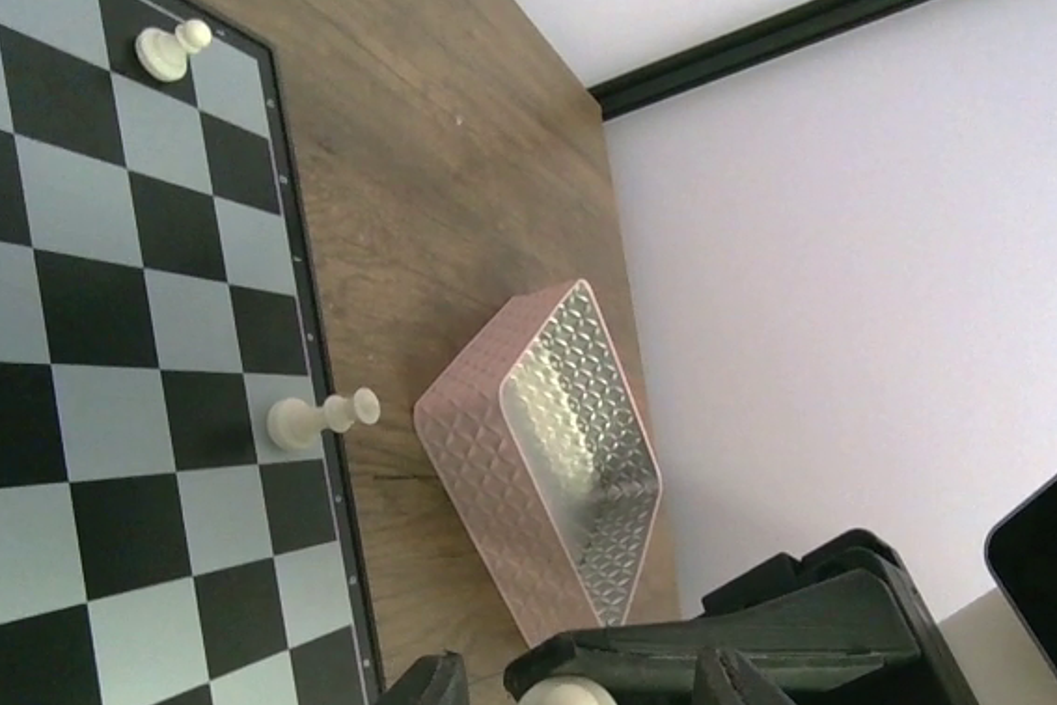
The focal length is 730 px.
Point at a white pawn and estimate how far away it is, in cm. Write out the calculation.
Pixel: (163, 51)
Endpoints: (139, 58), (207, 45)
Span in pixels = √((207 - 139)² + (58 - 45)²) = 69 px
Real span ≈ 2.2 cm
Depth = focal length · real span / span in pixels = 730 · 2.2 / 69 = 23.3 cm
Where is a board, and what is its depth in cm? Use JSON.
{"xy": [174, 608], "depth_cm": 21.0}
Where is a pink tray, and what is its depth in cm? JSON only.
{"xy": [556, 428], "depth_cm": 51.6}
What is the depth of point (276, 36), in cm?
32.4
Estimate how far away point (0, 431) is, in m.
0.177
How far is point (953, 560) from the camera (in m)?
0.660
